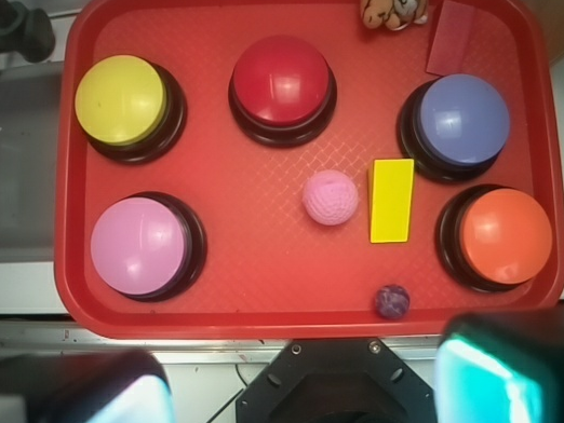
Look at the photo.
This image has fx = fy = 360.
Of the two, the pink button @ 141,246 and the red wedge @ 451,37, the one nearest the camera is the pink button.
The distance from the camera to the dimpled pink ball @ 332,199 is 25.0 centimetres.
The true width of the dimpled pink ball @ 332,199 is 4.1 centimetres.
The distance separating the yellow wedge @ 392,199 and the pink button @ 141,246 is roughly 18.4 centimetres.
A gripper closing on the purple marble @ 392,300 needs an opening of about 2.6 centimetres.
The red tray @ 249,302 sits 27.8 centimetres from the camera.
